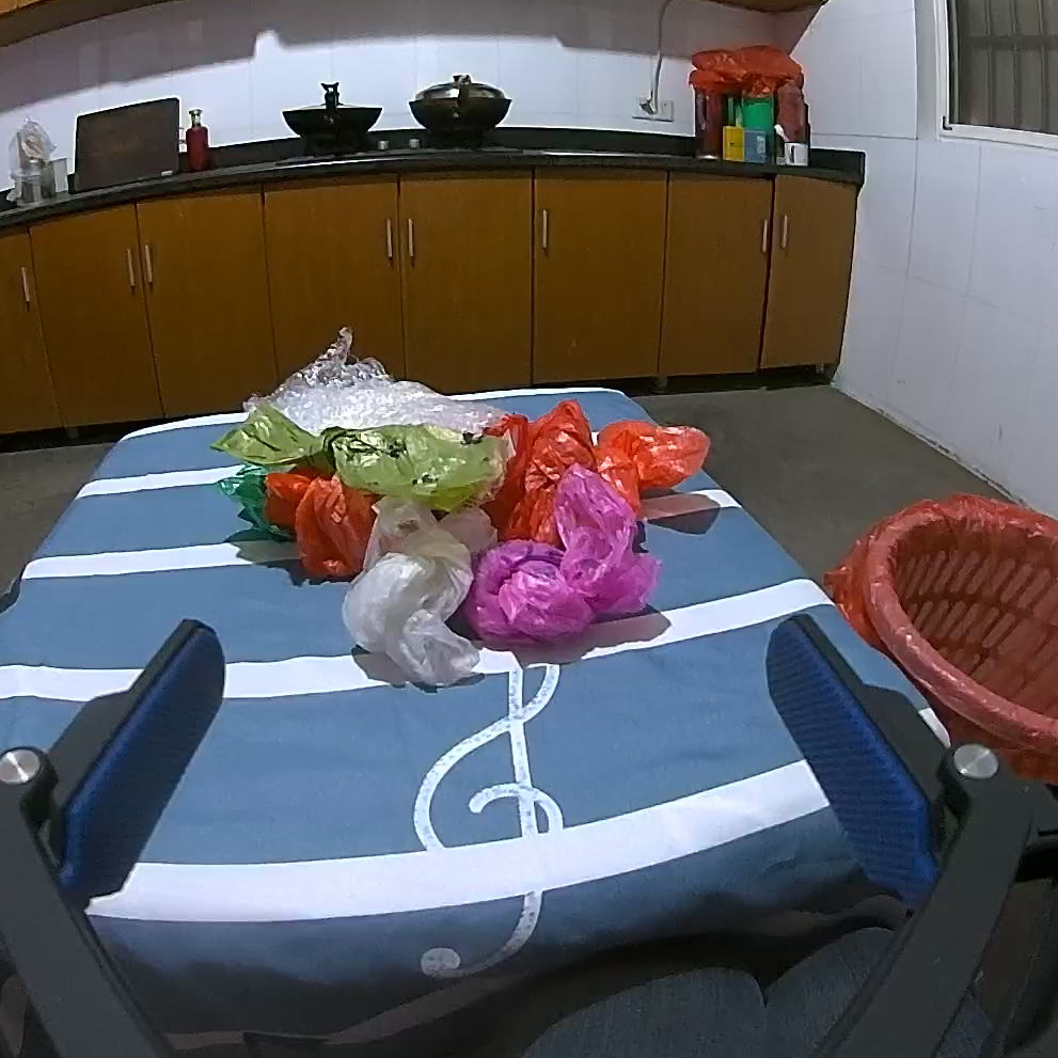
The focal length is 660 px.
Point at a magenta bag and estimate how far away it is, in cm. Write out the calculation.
Location: (531, 594)
Edges: (501, 643), (632, 513)
Apparent size = √((632 - 501)² + (643 - 513)²) = 185 px
Physical size ≈ 10.2 cm
Depth = focal length × physical size / apparent size = 660 × 10.2 / 185 = 36.4 cm
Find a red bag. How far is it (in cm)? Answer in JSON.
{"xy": [334, 516], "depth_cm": 39.2}
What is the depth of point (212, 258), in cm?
164.9
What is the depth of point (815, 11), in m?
1.871
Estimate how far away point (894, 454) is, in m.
1.698
